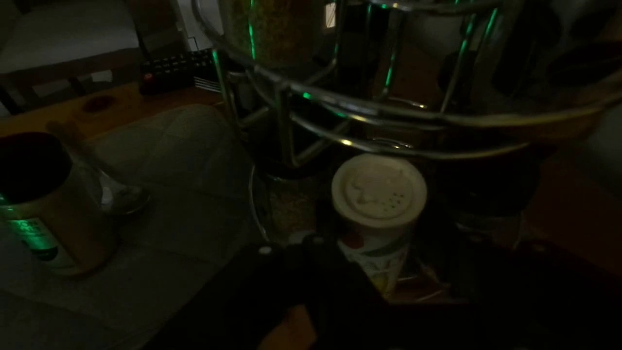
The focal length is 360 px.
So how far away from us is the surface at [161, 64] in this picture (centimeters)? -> ~36.4 cm
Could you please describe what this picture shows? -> The picture shows a dimly lit table with a round metal wire rack holding containers, including a white-topped shaker, beside a grey mat on which a spoon and a jar rest.
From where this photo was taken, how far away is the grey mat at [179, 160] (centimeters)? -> ~29.7 cm
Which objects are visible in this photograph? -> Wire rack, shaker container, jars, spoon, mat, wooden table
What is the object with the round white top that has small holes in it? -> A shaker container
